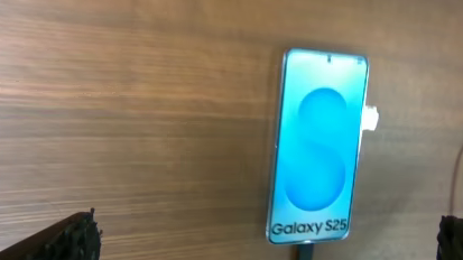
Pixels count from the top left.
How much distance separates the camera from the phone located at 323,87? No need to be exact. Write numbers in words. twenty-seven centimetres
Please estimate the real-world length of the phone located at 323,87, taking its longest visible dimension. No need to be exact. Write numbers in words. fifteen centimetres
